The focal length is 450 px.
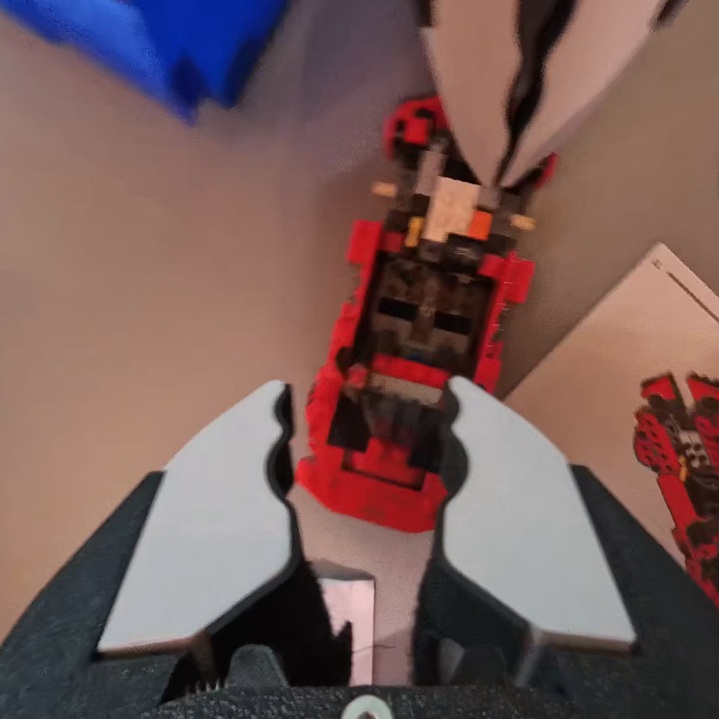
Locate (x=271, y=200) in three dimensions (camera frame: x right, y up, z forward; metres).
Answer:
(-0.037, 0.067, 0.206)

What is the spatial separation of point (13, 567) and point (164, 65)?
228 millimetres

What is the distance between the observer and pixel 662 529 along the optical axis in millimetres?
182

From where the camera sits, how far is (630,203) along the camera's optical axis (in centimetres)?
19.1

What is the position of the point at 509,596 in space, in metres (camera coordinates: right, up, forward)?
(0.023, -0.036, 0.063)

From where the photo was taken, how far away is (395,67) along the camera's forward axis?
0.666 ft

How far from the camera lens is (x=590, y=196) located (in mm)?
193

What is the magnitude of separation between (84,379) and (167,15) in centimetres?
14.6

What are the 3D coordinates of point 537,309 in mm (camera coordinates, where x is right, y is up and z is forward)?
(76, 19, 193)

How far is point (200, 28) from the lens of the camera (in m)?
0.163

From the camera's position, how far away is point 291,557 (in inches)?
2.77

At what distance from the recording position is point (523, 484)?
8.4 centimetres

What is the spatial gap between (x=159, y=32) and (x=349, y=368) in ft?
0.382

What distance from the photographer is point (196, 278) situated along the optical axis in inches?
8.20

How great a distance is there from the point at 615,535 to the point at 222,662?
0.218ft

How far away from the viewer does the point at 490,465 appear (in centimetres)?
9.0
